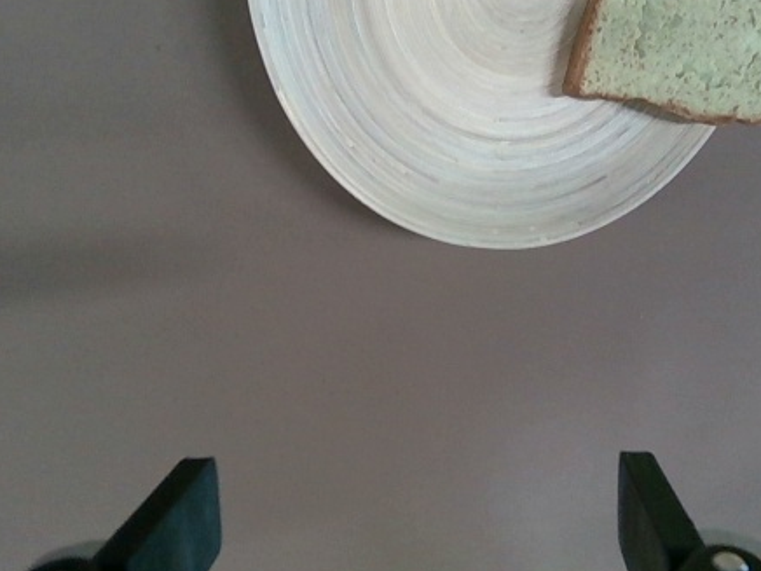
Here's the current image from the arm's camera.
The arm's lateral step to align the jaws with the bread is fifteen centimetres to the right.
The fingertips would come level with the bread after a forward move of twenty-three centimetres.
